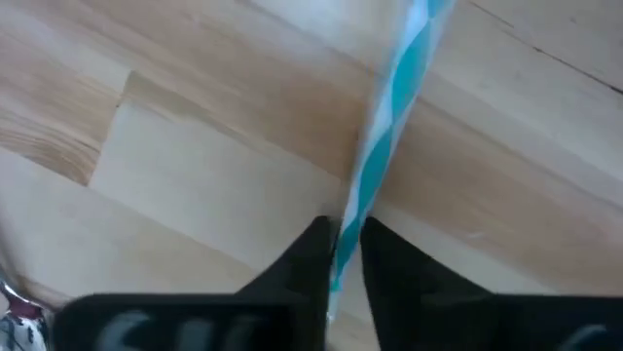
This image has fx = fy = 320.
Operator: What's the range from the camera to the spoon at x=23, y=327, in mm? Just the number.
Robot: 110
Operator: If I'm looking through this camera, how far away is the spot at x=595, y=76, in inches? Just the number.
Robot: 3.8
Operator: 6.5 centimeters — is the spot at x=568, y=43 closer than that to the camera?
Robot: nope
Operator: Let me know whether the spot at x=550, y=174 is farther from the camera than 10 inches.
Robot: nope
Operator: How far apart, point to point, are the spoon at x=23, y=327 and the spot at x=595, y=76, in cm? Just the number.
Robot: 20.7
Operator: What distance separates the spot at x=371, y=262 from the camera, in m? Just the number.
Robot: 0.087
